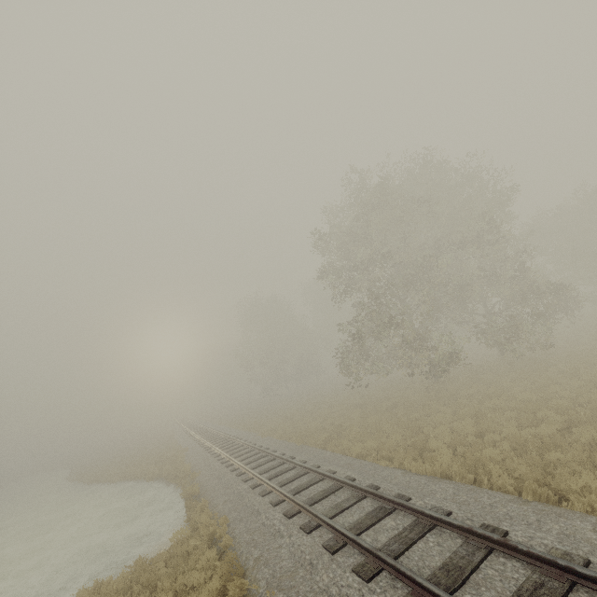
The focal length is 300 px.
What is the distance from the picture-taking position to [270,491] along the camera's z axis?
10844 millimetres

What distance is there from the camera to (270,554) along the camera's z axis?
7.44 metres

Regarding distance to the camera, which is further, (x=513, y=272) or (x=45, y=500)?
(x=45, y=500)

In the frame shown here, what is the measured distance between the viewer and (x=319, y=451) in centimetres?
1439

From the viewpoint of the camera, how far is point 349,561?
20.1 feet

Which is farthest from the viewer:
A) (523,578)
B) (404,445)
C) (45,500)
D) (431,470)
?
(45,500)

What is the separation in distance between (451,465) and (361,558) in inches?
204

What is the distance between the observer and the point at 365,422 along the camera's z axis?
16.3m

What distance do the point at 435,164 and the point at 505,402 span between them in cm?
1792

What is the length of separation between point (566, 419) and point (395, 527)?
733 cm

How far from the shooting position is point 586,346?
61.1 ft

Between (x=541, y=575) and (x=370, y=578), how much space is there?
8.86 feet

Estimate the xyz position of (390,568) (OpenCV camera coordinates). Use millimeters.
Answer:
(1687, 4958, 5480)

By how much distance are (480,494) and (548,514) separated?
1.47 m

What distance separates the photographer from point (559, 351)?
2072cm

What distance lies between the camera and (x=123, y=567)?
10.4 meters

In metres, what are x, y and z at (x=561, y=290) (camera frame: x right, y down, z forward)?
(18.49, -0.56, 21.02)

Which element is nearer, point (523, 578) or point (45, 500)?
point (523, 578)

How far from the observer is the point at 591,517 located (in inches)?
220

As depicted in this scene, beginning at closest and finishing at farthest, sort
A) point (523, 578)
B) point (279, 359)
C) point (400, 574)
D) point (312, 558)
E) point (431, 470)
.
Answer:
1. point (523, 578)
2. point (400, 574)
3. point (312, 558)
4. point (431, 470)
5. point (279, 359)

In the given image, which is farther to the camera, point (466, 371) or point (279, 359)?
point (279, 359)

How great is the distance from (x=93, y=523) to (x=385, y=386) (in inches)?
880

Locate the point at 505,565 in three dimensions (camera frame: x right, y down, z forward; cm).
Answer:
(340, 440, 491)
